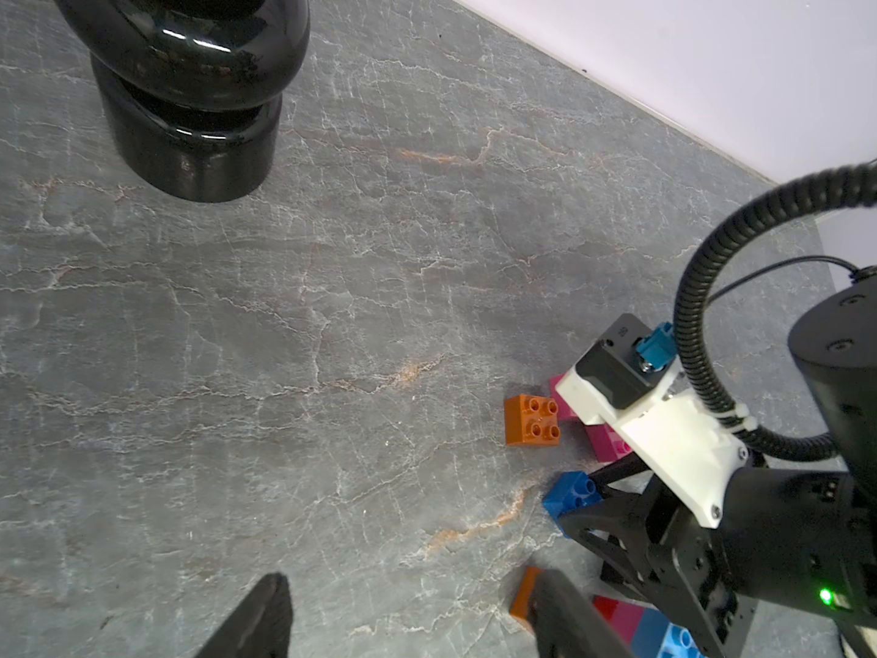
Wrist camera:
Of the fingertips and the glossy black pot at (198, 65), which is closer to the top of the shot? the glossy black pot at (198, 65)
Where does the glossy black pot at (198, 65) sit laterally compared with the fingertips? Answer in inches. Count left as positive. 3.4
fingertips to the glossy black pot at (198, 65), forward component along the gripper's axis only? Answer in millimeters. 145
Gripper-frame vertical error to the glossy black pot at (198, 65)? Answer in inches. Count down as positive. -4.5
